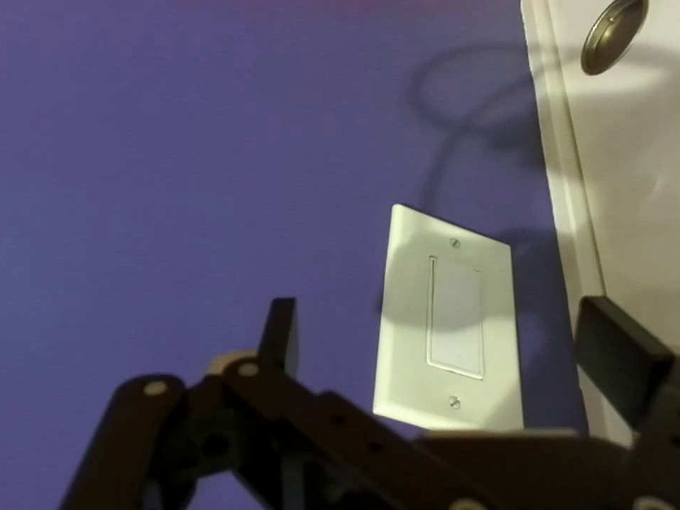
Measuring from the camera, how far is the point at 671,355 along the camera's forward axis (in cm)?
12.4

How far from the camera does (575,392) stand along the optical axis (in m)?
0.284

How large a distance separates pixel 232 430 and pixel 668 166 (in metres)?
0.286

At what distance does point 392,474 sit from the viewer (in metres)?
0.076

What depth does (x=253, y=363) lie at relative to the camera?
11.7 centimetres

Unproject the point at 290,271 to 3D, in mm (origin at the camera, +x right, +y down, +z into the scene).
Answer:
(-24, 8, 256)

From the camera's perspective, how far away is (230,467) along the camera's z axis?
0.117 m

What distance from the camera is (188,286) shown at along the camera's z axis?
0.232 meters

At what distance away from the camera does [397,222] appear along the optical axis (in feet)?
0.954

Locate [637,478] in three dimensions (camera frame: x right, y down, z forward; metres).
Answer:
(0.042, 0.032, 0.074)

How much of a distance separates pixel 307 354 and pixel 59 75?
18.1 cm

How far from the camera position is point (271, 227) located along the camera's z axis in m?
0.262

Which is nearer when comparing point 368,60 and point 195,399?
point 195,399

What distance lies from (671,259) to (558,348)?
7.4cm

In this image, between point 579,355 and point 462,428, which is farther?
point 462,428

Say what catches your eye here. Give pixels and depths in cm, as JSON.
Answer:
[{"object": "flat paddle", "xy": [457, 312], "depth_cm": 27.5}]

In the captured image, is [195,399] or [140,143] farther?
[140,143]

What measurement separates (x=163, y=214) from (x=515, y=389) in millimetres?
195
